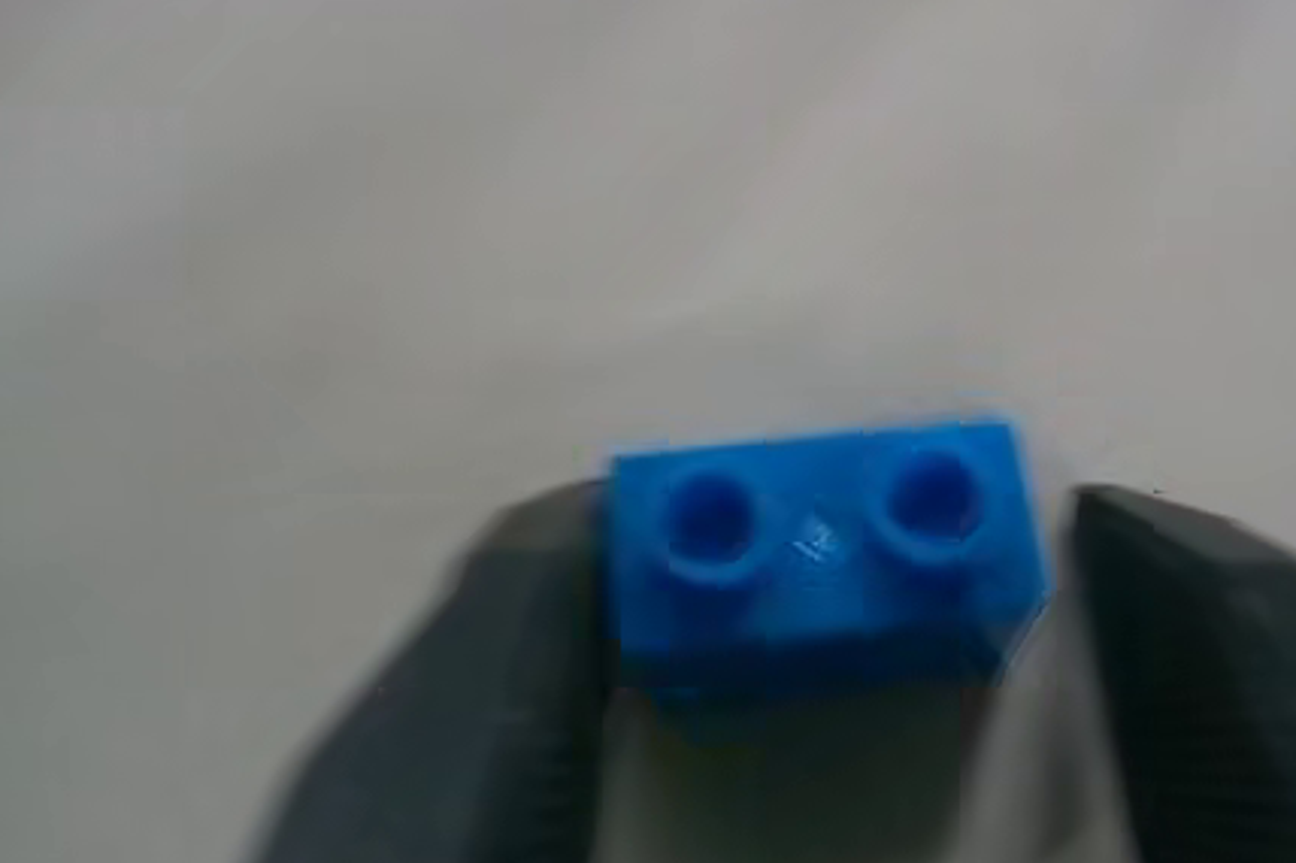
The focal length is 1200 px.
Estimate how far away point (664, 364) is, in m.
0.111
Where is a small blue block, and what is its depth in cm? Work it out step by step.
Location: (816, 564)
Opposite edges: (613, 586), (1038, 542)
Apparent size = sqrt((1038 - 613)^2 + (586 - 542)^2) = 427 px
Physical size: about 3.2 cm
Distance from the camera = focal length * physical size / apparent size = 1200 * 3.2 / 427 = 9.0 cm
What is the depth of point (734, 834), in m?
0.095
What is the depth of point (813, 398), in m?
0.106
